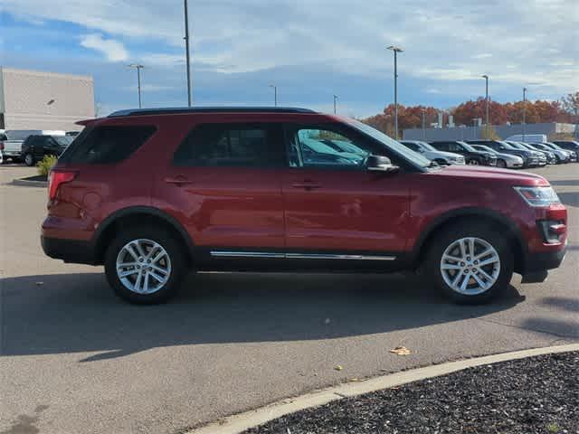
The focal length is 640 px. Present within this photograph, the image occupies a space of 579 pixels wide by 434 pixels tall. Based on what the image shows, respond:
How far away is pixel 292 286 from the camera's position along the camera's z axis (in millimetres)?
7230

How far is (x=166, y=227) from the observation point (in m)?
6.41

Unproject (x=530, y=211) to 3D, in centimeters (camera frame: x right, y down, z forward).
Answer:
(228, -6, 604)

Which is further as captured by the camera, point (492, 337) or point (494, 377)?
point (492, 337)

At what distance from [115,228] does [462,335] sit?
3.57 metres

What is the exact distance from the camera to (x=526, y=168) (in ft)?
119

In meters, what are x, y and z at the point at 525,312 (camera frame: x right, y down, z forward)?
(2.22, 0.90, 6.00)

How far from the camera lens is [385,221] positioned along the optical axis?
6.08 m

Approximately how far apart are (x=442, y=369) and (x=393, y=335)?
97 cm

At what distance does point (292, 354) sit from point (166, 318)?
5.24ft

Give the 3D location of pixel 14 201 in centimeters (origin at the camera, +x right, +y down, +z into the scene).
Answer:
(-720, -41, 1667)

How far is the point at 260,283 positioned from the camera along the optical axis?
7402 millimetres

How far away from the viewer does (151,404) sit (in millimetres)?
4020

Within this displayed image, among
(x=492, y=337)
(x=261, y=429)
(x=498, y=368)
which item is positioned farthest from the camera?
(x=492, y=337)

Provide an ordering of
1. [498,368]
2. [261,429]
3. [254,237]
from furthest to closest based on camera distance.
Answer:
1. [254,237]
2. [498,368]
3. [261,429]

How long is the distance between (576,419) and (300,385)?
1.71 m

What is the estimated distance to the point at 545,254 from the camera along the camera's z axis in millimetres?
6051

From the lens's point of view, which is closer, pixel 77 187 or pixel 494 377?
pixel 494 377

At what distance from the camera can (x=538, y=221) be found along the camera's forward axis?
6.04 meters

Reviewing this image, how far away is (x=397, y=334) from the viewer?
541cm

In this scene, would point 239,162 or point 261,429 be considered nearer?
point 261,429

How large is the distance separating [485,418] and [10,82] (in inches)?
2859

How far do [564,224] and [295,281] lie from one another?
2971mm
